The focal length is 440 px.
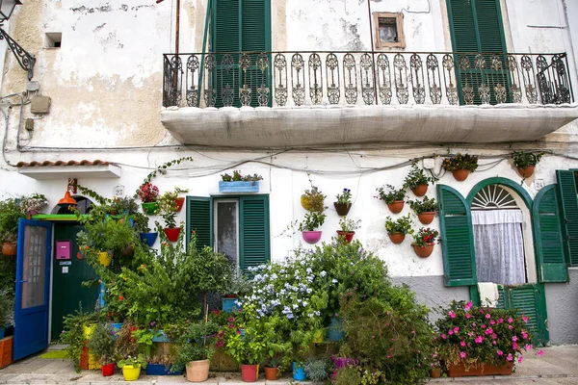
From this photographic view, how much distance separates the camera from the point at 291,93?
8445mm

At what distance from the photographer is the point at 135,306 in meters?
6.54

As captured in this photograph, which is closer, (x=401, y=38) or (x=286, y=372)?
(x=286, y=372)

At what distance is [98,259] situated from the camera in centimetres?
709

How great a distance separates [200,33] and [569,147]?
24.8 ft

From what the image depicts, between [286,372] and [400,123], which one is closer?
[286,372]

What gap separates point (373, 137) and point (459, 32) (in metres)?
3.02

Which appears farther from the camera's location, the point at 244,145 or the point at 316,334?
the point at 244,145

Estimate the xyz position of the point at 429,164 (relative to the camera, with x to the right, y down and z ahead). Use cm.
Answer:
(260, -53, 823)

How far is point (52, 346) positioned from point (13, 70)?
5288 millimetres

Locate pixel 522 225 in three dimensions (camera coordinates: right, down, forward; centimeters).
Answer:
(446, 63, 847)

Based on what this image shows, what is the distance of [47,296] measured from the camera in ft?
25.8

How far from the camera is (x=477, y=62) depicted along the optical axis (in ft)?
27.7

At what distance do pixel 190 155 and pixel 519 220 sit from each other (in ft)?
20.8

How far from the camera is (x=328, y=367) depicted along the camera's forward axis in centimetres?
612

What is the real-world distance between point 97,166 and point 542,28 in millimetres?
9048

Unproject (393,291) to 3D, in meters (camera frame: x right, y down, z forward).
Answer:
(1.50, 1.41, 6.35)

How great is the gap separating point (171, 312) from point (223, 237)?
1.92m

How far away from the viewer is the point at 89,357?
6594 mm

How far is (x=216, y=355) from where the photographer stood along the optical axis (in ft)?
21.7

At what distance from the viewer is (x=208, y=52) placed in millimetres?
8375
